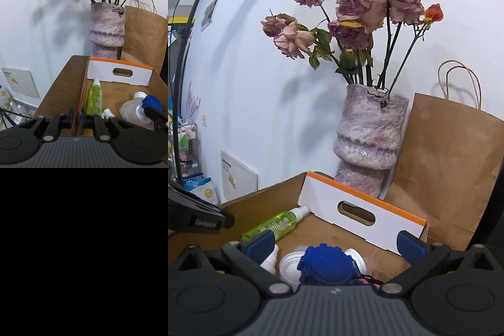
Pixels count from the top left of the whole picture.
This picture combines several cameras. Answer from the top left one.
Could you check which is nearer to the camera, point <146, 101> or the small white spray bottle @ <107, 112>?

point <146, 101>

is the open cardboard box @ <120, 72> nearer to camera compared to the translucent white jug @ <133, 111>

no

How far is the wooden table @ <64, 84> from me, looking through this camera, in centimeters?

about 29.3 cm

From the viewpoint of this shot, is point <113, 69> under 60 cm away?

yes

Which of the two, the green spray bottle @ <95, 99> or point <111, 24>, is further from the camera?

point <111, 24>

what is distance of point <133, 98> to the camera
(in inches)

about 10.0 in

